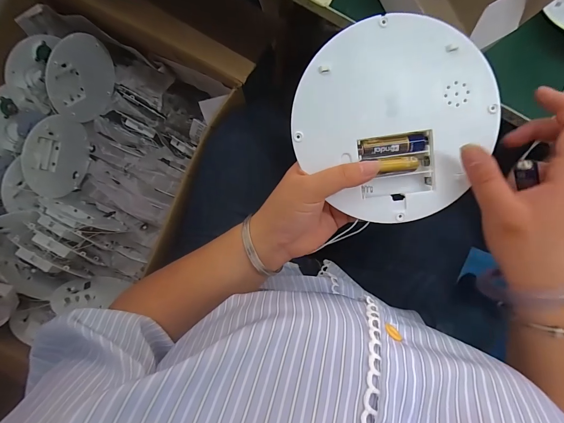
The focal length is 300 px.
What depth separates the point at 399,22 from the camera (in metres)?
0.220

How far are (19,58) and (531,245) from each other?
0.692 meters

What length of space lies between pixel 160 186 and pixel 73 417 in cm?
41.9

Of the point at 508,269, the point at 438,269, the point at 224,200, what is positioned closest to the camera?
the point at 508,269

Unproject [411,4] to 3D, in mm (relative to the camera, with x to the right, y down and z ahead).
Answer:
(115, -183, 267)

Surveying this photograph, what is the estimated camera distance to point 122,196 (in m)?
0.621

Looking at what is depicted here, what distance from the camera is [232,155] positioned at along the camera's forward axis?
1.400 ft

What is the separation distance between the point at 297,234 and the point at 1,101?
554 mm

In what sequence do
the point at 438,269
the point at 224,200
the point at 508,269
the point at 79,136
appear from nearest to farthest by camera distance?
the point at 508,269 < the point at 224,200 < the point at 438,269 < the point at 79,136

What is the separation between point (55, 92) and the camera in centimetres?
49.3

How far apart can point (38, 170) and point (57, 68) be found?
17.0 centimetres

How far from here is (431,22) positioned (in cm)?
21.9

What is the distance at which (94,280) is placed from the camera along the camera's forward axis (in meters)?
0.582

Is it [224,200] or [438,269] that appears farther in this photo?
[438,269]

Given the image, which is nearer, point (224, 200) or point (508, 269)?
point (508, 269)

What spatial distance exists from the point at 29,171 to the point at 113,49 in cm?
26.9

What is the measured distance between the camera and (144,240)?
0.612 m

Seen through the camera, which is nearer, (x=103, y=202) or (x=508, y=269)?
(x=508, y=269)

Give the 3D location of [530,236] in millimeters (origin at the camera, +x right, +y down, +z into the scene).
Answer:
(166, 17, 201)

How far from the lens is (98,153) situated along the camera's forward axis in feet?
2.021

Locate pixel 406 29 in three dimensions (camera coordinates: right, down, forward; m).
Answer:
(0.091, -0.133, 0.221)

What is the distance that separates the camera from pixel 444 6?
307 mm

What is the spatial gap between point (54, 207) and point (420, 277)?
2.089 ft
